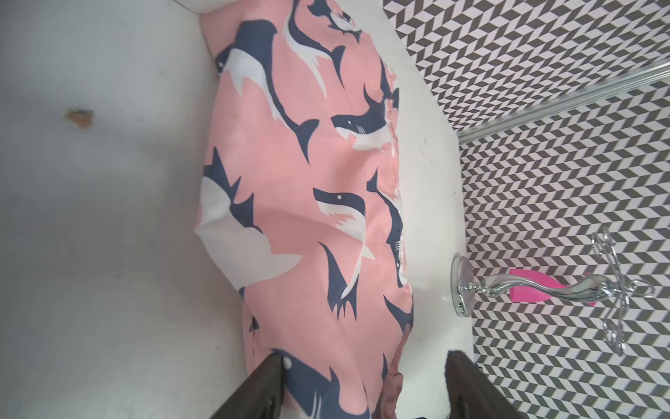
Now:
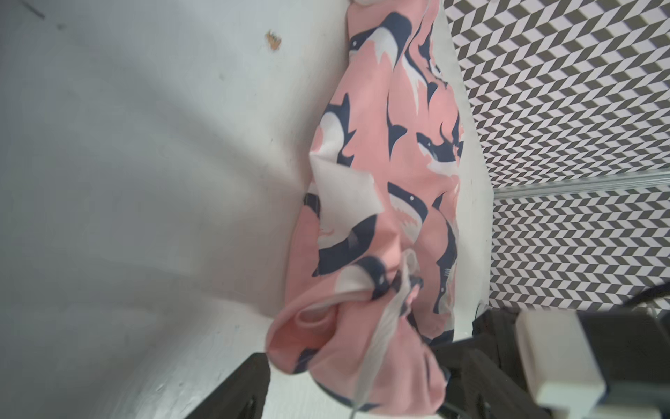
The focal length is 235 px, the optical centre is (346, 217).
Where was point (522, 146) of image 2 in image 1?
[489, 79]
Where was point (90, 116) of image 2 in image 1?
out of view
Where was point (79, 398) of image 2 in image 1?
out of view
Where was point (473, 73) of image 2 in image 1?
[415, 14]
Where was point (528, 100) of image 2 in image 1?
[483, 28]
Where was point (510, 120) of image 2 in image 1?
[469, 56]
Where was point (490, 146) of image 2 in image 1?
[455, 88]
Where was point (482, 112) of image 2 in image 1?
[436, 55]
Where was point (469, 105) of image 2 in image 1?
[420, 52]
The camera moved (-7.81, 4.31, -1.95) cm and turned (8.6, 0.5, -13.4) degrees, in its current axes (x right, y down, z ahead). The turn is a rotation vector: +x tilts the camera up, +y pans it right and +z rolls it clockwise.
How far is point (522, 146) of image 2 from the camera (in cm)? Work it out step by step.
Match in image 1: (489, 79)
Lens distortion: small, but non-square pixels can throw off triangulation
Depth by eye: about 66.0 cm
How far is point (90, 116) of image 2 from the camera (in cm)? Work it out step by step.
Match in image 1: out of view, so can't triangulate
Depth by eye: about 8.4 cm
